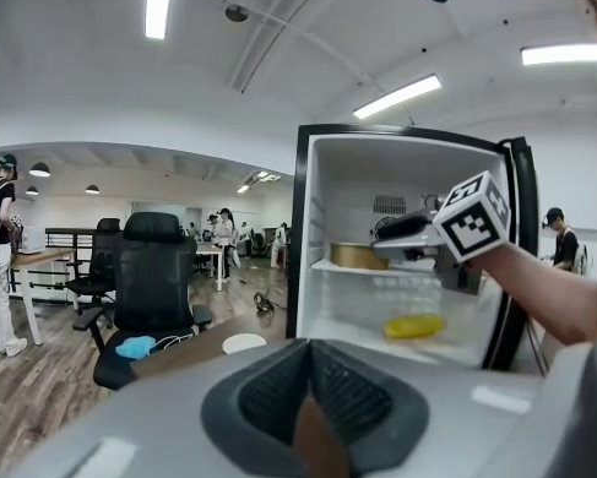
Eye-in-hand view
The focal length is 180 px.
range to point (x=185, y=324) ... 0.981 meters
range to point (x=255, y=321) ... 0.574 meters
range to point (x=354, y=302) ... 0.488 meters
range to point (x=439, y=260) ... 0.223 meters
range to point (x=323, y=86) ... 2.461 meters
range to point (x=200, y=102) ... 2.235 meters
